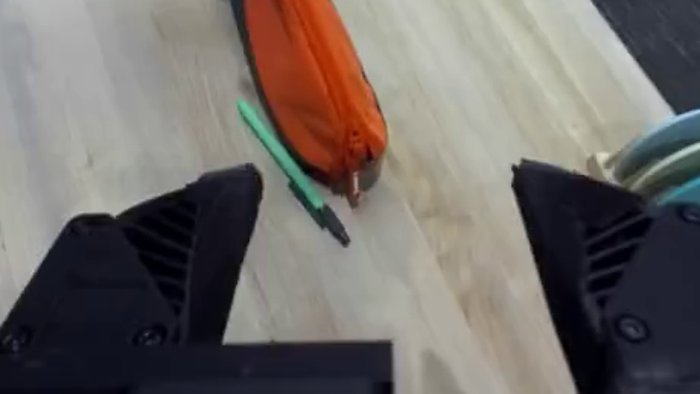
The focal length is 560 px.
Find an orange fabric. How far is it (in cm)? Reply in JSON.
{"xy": [318, 92], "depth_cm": 38.6}
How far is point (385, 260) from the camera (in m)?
0.42
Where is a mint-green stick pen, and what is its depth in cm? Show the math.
Location: (302, 187)
Edge pixels: (238, 103), (346, 246)
Apparent size = sqrt((346 - 238)^2 + (246 - 103)^2) = 179 px
Physical size: about 14.5 cm
Depth = focal length * physical size / apparent size = 560 * 14.5 / 179 = 45.4 cm
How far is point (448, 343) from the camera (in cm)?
40.5
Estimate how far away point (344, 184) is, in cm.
43.2
